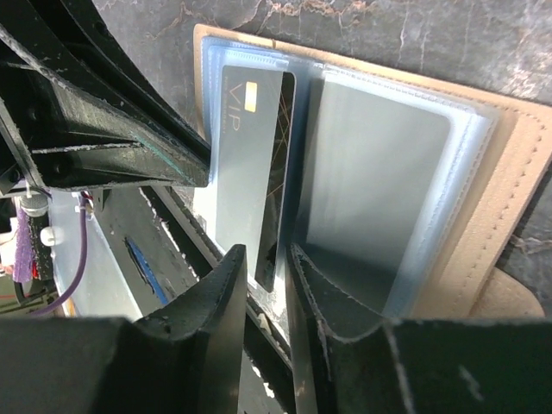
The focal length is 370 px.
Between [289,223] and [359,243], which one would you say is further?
[289,223]

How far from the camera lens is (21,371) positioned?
30 mm

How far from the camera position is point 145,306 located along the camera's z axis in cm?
32.9

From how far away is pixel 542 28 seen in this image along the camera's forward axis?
8.4 cm

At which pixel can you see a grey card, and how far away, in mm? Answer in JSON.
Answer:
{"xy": [376, 190], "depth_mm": 119}

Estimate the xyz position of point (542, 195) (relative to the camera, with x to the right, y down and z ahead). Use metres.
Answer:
(0.063, -0.003, 0.088)

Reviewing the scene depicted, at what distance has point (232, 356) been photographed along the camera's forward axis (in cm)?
7.5

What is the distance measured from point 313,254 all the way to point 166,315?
0.256ft

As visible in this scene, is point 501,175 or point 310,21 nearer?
point 501,175

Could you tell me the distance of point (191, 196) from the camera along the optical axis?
0.772ft

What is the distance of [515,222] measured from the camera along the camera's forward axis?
93 mm

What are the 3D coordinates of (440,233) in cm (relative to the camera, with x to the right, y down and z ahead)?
(4.7, 0.8, 10.7)

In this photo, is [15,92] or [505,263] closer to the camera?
[505,263]

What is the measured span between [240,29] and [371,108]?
0.09 meters

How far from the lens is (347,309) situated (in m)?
0.08

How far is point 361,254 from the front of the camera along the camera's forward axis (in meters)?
0.13

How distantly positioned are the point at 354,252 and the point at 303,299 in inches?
1.81

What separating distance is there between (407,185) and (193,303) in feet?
0.23
